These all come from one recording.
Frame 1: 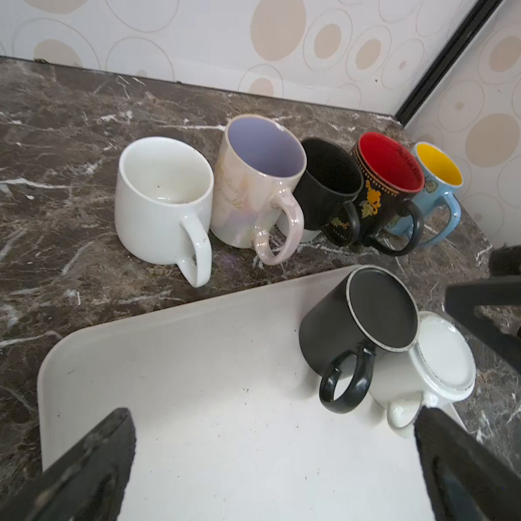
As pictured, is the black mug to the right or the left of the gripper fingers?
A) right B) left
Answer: A)
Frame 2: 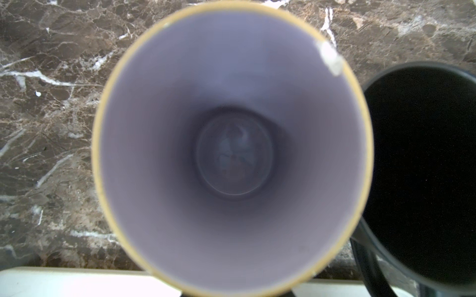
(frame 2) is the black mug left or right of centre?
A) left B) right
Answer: B)
